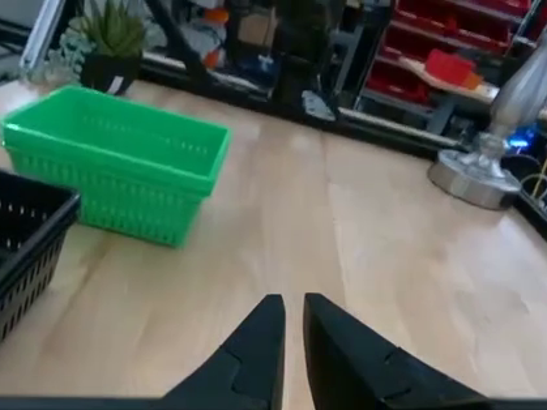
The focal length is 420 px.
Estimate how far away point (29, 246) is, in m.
0.203
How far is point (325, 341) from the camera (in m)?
0.084
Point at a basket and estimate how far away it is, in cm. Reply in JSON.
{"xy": [73, 128], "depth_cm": 37.1}
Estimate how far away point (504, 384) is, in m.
0.292
